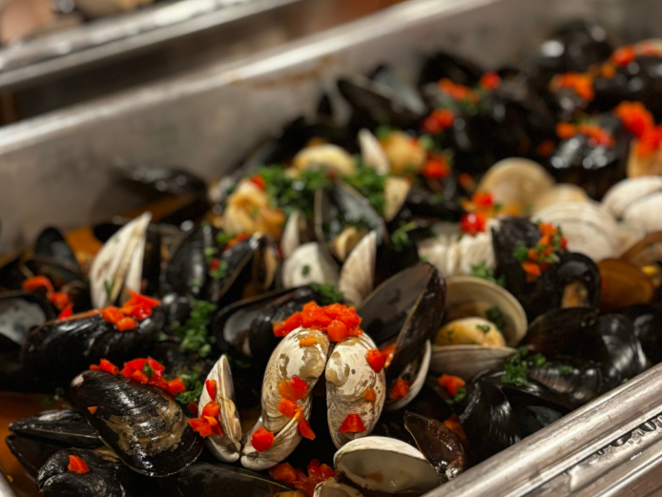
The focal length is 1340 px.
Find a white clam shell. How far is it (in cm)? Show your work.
Position in the image: (352, 387)
Opposite edges: (350, 441), (354, 337)
Size in pixels = √((354 − 350)² + (441 − 337)²) = 104 px
Physical size ≈ 4.5 cm
Distance = focal length × physical size ÷ size in pixels = 1340 × 4.5 ÷ 104 = 58.0 cm
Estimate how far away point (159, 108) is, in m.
0.836
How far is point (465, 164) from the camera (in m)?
0.862
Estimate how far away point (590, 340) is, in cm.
64.0
